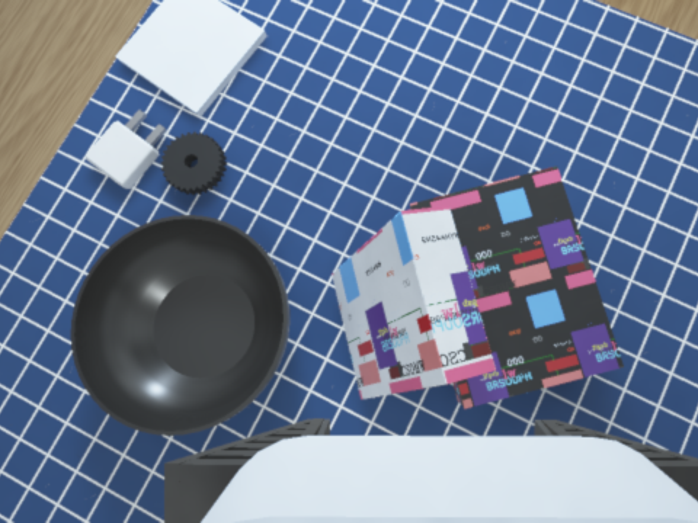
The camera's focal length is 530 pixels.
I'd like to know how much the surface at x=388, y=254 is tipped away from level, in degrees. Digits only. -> 63
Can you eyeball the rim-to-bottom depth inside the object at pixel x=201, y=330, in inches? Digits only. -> 1.7
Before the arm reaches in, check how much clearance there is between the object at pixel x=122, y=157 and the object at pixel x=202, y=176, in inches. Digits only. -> 0.3
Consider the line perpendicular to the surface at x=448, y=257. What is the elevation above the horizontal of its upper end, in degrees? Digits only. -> 63
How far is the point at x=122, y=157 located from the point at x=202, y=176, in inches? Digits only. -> 2.6
